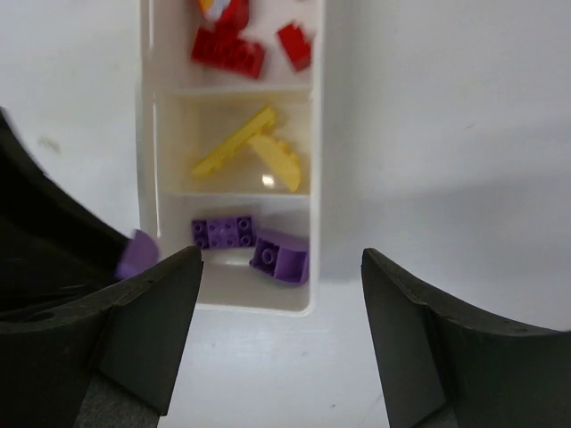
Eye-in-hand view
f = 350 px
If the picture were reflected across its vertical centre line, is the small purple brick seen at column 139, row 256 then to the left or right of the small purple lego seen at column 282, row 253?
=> right
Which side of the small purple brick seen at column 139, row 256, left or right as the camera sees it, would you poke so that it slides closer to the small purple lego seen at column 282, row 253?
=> left
